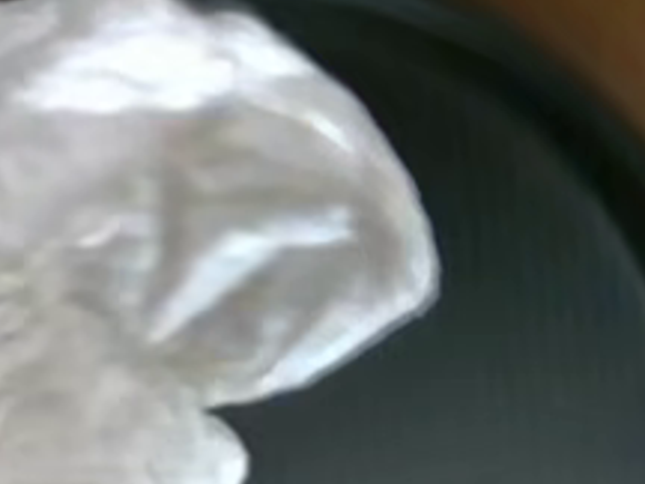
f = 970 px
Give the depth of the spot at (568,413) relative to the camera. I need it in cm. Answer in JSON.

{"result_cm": 34.1}

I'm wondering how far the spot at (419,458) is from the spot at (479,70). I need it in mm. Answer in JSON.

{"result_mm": 124}

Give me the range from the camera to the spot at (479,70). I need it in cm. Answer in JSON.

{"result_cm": 30.9}

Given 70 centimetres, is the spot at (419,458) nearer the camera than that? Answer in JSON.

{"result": true}

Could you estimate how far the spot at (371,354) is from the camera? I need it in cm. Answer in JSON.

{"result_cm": 31.6}

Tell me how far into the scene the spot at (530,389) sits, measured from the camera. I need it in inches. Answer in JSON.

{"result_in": 13.2}

